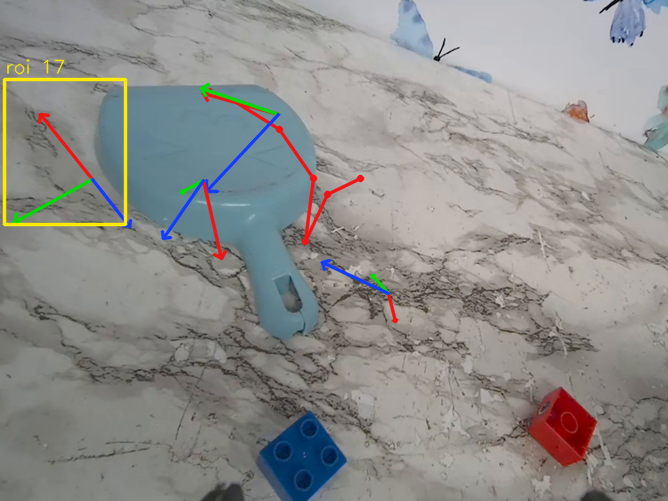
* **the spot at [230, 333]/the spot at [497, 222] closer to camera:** spot at [230, 333]
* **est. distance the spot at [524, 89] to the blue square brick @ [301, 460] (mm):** 475
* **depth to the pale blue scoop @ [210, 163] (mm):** 301
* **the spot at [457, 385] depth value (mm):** 282
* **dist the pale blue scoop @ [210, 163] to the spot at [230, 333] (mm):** 105
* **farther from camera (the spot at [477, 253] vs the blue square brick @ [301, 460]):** spot at [477, 253]
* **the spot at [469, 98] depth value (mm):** 479
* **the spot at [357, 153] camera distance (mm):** 380
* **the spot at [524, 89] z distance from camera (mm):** 512
